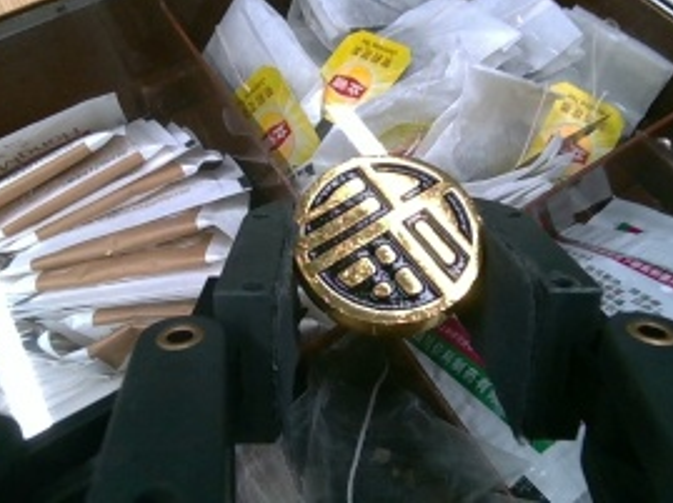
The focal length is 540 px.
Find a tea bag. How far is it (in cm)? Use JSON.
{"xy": [476, 141], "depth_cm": 15.1}
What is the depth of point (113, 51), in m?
0.17
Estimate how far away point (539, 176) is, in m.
0.14
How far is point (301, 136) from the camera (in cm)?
16.1
